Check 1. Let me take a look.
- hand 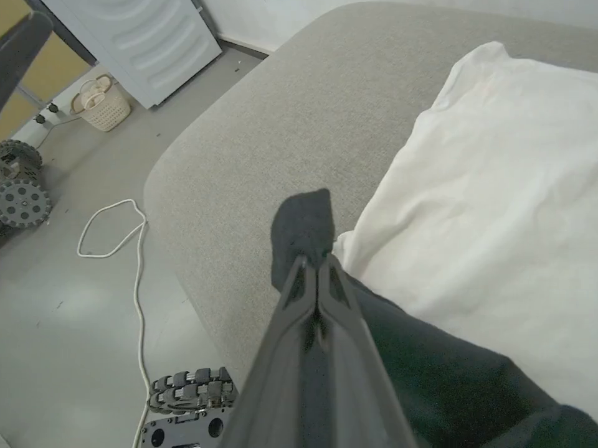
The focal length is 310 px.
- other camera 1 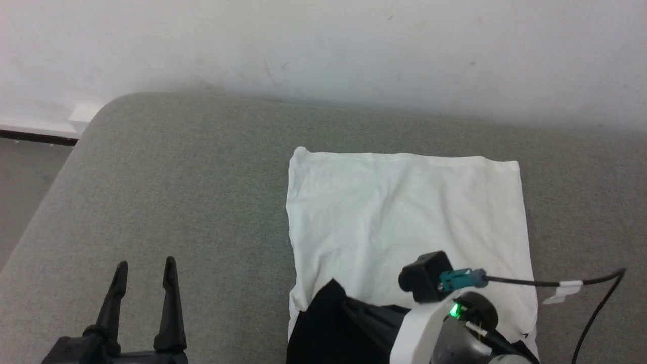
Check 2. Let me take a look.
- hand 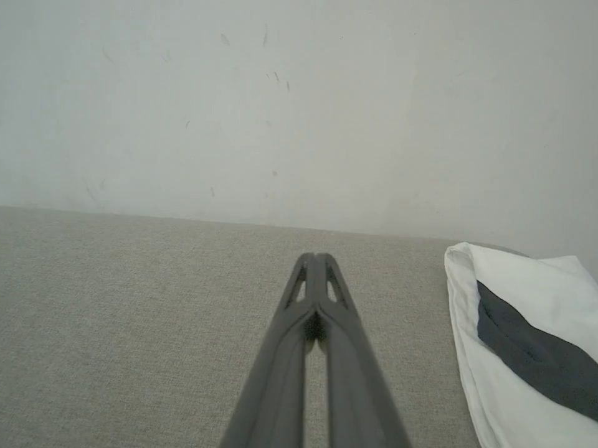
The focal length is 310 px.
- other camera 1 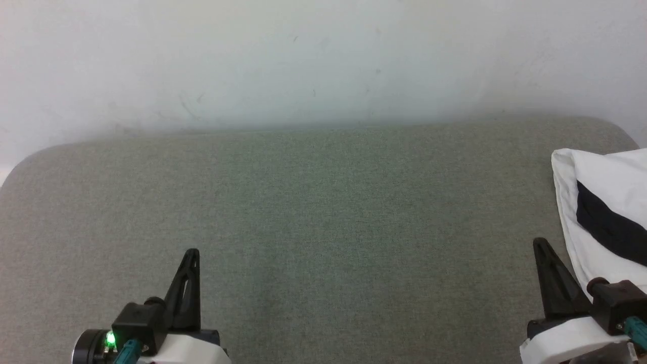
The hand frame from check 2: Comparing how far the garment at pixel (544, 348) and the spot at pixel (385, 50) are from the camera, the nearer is the garment at pixel (544, 348).
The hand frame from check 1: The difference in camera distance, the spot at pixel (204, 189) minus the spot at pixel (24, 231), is -1126 mm.
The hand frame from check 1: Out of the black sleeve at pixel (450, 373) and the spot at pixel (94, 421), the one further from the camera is the spot at pixel (94, 421).
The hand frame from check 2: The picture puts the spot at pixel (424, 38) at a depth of 440 mm.
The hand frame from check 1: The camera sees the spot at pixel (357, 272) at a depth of 228 mm.
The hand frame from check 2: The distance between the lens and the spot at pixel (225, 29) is 467 mm.
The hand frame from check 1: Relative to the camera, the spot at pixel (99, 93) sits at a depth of 1587 mm.
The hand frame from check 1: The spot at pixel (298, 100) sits 387 mm from the camera.
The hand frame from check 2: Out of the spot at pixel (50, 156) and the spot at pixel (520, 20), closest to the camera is the spot at pixel (520, 20).
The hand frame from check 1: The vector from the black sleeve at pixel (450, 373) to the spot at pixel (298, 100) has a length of 339 mm.
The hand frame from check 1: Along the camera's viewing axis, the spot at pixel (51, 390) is 871 mm out.
